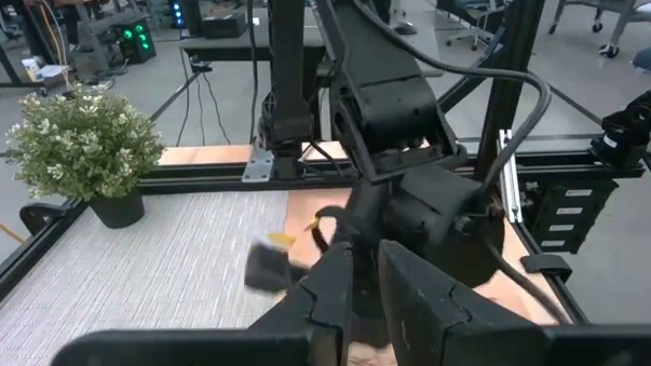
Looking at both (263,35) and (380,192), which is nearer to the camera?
(380,192)

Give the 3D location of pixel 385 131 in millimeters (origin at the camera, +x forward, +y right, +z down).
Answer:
(251, 43, -37)

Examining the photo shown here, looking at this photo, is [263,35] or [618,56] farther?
[618,56]

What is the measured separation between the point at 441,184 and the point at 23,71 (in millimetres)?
4878

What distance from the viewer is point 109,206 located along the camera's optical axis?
530mm

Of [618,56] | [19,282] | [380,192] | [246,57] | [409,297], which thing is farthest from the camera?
[618,56]

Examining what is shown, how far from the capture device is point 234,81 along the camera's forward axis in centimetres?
358.5

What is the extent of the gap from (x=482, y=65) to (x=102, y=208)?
613 millimetres

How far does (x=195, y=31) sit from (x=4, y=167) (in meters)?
2.333

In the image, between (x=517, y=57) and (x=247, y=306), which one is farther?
(x=517, y=57)

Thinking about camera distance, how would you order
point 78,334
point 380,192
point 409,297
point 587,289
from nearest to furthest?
point 409,297, point 380,192, point 78,334, point 587,289

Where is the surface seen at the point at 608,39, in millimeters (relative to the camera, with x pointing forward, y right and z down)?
(3960, 3238, -1644)

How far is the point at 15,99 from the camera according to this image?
343.9cm

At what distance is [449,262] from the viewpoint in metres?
0.215

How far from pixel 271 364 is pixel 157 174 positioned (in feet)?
2.306

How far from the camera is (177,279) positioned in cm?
47.0

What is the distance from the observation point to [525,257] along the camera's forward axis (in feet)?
1.527

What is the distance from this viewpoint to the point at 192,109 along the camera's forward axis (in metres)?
3.075

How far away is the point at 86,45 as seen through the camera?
12.823 ft

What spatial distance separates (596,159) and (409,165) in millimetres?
580

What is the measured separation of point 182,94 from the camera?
134.35 inches

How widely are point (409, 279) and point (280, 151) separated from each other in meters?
0.563

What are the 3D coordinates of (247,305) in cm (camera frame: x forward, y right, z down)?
(43.2, -9.7, 15.2)
